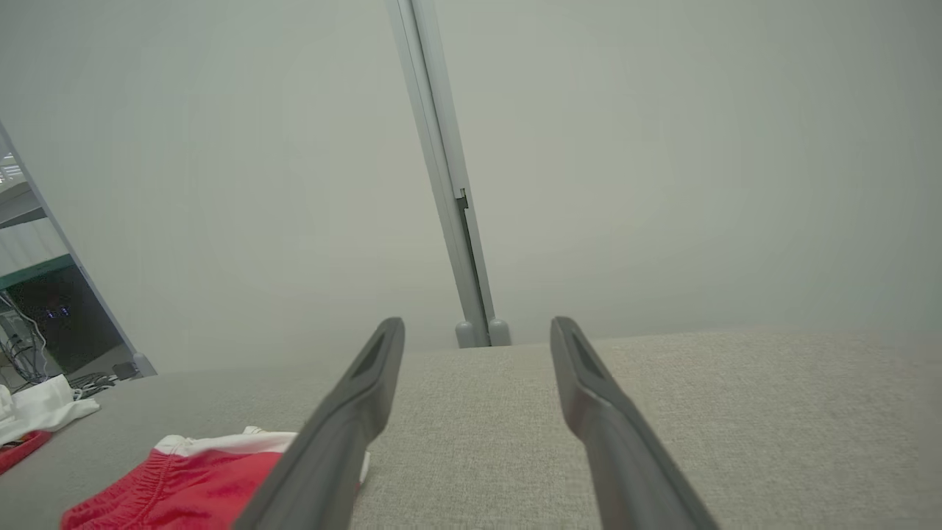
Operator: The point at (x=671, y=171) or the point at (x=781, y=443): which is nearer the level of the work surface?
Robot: It's the point at (x=781, y=443).
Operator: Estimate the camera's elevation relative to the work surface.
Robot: It's 19.0 cm up.
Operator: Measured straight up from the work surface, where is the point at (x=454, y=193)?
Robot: It's 15.9 cm up.
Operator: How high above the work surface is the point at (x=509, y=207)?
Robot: It's 11.9 cm up.
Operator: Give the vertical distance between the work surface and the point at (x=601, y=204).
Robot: It's 10.3 cm up.
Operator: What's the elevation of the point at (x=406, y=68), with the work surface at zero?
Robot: Its height is 36.4 cm.
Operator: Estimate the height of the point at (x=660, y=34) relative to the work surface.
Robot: Its height is 32.4 cm.
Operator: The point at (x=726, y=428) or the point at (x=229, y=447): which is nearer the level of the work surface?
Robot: The point at (x=726, y=428) is lower.
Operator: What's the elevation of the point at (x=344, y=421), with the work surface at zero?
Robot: Its height is 14.9 cm.
